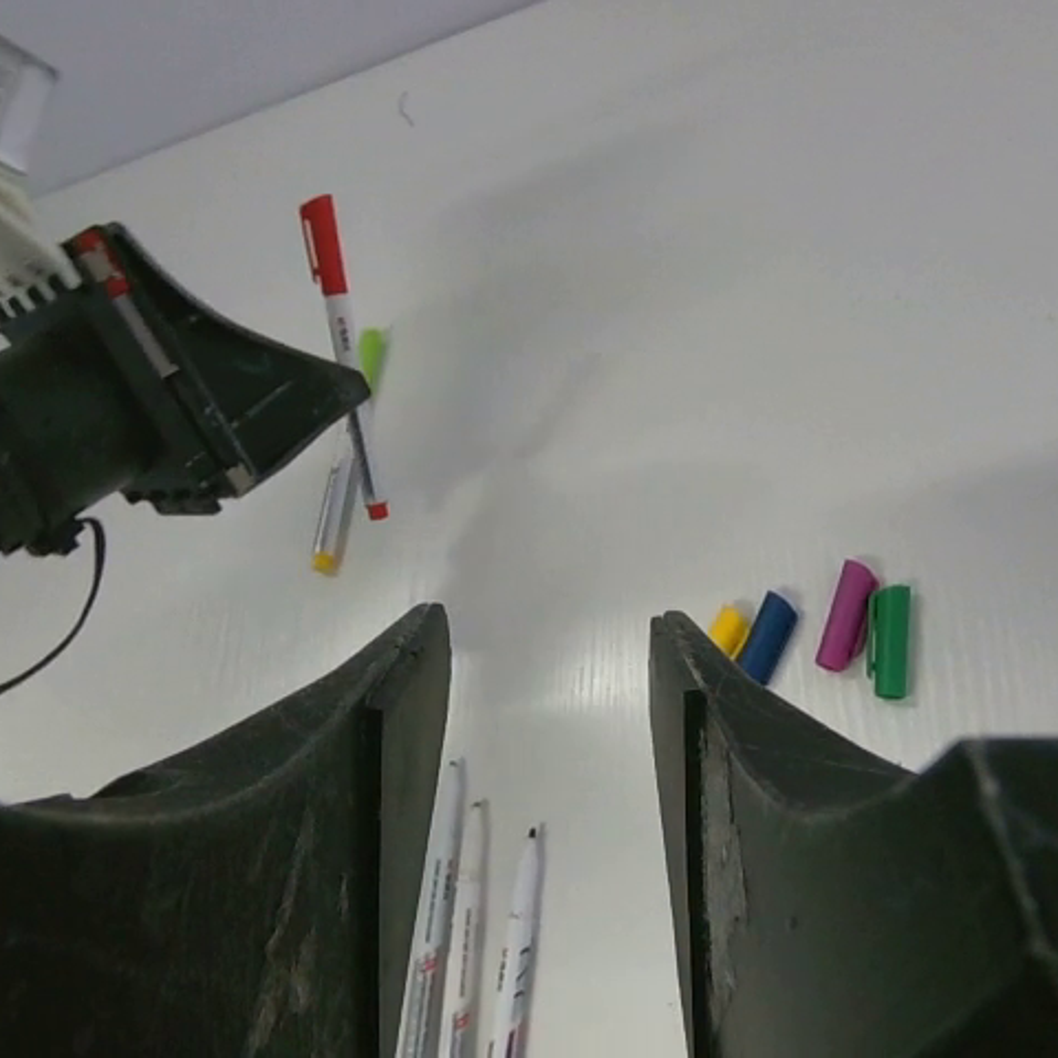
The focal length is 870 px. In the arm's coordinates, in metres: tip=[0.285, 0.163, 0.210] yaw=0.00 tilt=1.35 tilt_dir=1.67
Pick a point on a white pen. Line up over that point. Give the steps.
White pen: pixel (514, 970)
Going straight down, the gripper lands at: (796, 788)
Offset right in the picture ≈ -0.109 m
Offset up in the picture ≈ -0.061 m
Picture right, in the arm's axes = (cos(yaw), sin(yaw)) = (cos(0.00), sin(0.00)) = (1.000, 0.000)
Picture up, in the arm's axes = (-sin(yaw), cos(yaw)) = (0.000, 1.000)
Move = offset right × picture right + offset up × picture up = -0.109 × (1.000, 0.000) + (-0.061) × (0.000, 1.000) = (-0.109, -0.061) m
New position = tip + move = (0.285, 0.163) + (-0.109, -0.061) = (0.176, 0.102) m
Length of the move = √((-0.109)² + (-0.061)²) = 0.125 m
Lined up already (within 0.02 m)? 0.125 ≥ 0.02, so no
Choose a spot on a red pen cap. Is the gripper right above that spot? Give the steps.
Red pen cap: pixel (843, 638)
Going straight down, the gripper lands at: (796, 788)
Offset right in the picture ≈ 0.023 m
Offset up in the picture ≈ 0.052 m
Picture right, in the arm's axes = (cos(yaw), sin(yaw)) = (cos(0.00), sin(0.00)) = (1.000, 0.000)
Picture up, in the arm's axes = (-sin(yaw), cos(yaw)) = (0.000, 1.000)
Move = offset right × picture right + offset up × picture up = 0.023 × (1.000, 0.000) + 0.052 × (0.000, 1.000) = (0.023, 0.052) m
New position = tip + move = (0.285, 0.163) + (0.023, 0.052) = (0.308, 0.215) m
Length of the move = √(0.023² + 0.052²) = 0.057 m
Lined up (within 0.02 m)? 0.057 ≥ 0.02, so no
